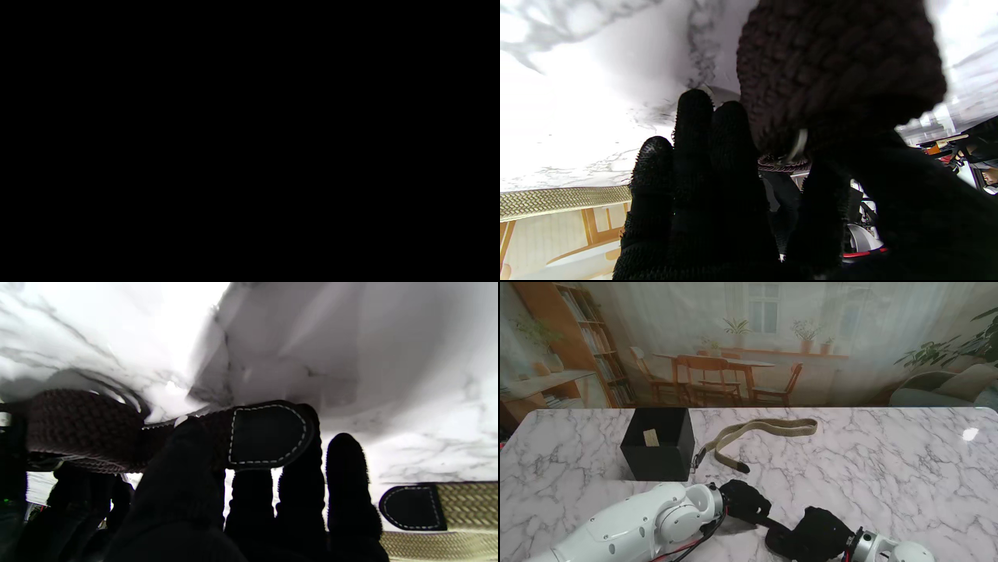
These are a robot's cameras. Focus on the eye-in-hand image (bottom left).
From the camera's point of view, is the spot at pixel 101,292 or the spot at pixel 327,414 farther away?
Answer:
The spot at pixel 327,414.
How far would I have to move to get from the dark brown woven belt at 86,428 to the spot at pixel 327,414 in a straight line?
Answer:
Around 12.8 cm.
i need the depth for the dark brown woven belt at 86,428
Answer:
Around 11.7 cm.
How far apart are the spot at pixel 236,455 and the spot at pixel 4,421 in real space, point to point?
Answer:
Around 12.9 cm.
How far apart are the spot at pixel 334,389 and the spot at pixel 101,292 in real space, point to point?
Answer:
Around 9.9 cm.
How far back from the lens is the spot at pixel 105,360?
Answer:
Around 10.8 cm.
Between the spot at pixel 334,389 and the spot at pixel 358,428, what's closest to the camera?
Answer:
The spot at pixel 334,389.
